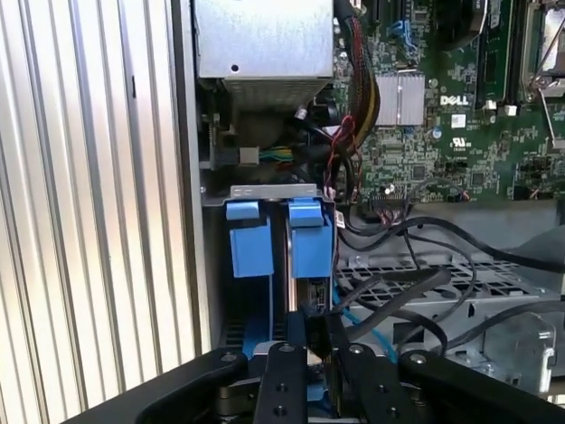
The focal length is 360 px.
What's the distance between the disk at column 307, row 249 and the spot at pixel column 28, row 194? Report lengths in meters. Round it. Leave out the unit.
0.27

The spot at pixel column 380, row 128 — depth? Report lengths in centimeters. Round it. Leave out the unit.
32

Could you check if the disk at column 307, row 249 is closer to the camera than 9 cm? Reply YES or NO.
NO.

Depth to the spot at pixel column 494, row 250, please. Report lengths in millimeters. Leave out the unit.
330

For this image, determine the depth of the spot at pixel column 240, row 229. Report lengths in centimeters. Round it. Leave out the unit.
18

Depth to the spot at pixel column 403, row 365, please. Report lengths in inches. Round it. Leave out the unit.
4

